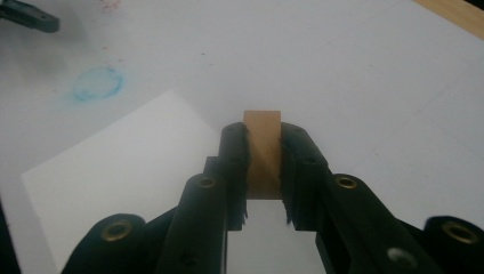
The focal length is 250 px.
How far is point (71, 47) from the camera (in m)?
0.276
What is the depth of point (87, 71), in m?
0.259
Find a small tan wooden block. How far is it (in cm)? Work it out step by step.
Position in the image: (261, 151)
Endpoints: (262, 111), (262, 199)
Size in pixels = 199 - 111 = 88 px
Actual size ~ 3.8 cm
Distance from the camera = focal length * actual size / size in pixels = 250 * 3.8 / 88 = 10.8 cm
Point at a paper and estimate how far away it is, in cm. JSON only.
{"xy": [114, 171], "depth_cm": 20.5}
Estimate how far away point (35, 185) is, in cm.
19.9
